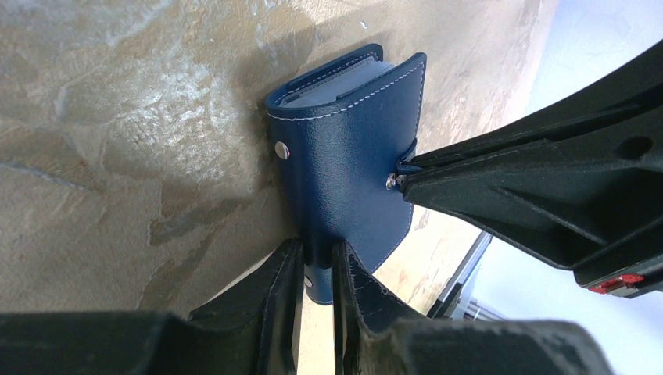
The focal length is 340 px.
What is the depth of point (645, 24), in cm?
43.4
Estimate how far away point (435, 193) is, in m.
0.15
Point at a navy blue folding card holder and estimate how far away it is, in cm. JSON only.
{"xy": [342, 141], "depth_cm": 12.1}
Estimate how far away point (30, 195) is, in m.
0.07
